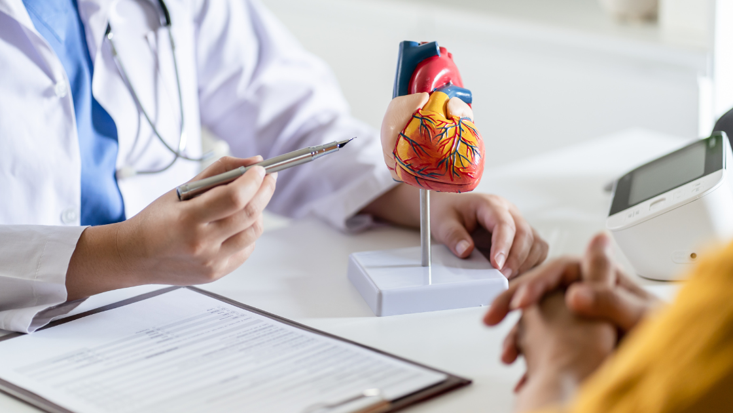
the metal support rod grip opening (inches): 0.3
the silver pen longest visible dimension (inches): 5.1
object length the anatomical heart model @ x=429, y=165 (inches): 7.6
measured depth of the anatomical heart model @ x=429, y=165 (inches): 26.2
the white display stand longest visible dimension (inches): 4.6
